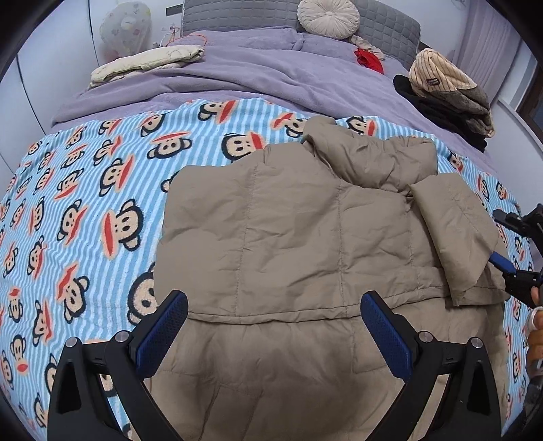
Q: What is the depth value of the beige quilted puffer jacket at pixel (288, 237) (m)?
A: 0.206
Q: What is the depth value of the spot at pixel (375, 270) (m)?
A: 0.191
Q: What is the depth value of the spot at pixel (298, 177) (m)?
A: 0.233
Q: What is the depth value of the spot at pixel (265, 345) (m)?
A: 0.166
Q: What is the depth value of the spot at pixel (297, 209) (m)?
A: 0.213
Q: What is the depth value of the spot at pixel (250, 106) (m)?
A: 0.345
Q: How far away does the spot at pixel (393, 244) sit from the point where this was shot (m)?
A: 0.212
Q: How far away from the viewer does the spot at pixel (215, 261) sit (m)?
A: 0.187
